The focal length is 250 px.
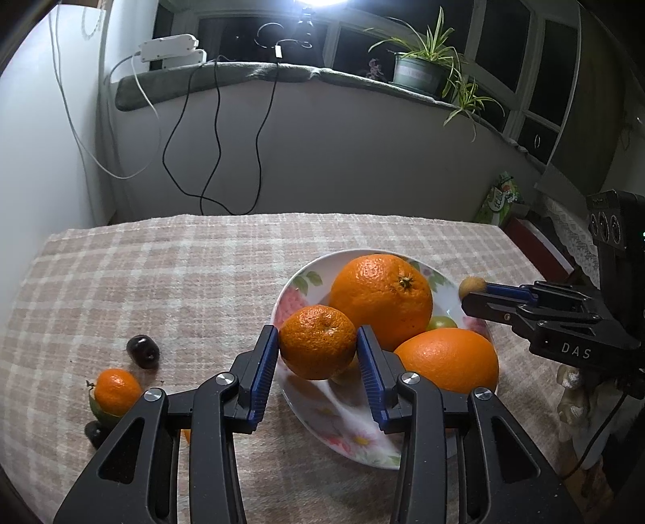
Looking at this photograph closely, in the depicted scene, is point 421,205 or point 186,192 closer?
point 186,192

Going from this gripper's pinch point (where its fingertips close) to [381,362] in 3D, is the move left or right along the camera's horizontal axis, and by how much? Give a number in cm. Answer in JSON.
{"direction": "right", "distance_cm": 2.5}

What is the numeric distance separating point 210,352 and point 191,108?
17.98 inches

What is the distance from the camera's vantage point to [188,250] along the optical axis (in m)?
0.229

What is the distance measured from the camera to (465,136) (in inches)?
22.17

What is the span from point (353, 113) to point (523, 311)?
1.705 ft

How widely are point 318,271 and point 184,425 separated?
150mm

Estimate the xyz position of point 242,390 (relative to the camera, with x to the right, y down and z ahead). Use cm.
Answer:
(-2.6, 4.2, 7.4)

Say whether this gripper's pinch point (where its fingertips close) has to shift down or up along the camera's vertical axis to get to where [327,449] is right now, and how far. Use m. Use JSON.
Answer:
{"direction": "down", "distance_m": 0.077}

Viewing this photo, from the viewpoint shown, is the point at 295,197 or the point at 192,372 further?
the point at 295,197

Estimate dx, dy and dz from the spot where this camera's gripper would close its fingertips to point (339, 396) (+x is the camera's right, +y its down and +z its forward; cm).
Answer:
(1.4, 4.6, 1.2)

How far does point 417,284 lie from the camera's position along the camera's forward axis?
156 millimetres

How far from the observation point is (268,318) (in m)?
0.192

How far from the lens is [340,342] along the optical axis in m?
0.119

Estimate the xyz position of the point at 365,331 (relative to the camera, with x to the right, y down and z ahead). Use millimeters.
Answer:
(23, 30, 114)

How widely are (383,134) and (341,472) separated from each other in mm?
625

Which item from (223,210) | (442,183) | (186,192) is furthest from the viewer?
(442,183)

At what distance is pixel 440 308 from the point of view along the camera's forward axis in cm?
20.1

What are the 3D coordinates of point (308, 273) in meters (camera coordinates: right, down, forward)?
(-0.008, 0.005, 0.190)

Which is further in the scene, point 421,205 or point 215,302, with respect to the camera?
point 421,205

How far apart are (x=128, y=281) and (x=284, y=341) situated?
0.176 metres

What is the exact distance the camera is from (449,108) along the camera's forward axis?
49.0 cm

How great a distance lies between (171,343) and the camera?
0.157 metres

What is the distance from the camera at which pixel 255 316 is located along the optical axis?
19.1cm

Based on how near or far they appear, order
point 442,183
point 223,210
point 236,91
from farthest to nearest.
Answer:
point 442,183, point 223,210, point 236,91

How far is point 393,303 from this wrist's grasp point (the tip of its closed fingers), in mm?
49

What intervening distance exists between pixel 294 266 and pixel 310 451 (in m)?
0.165
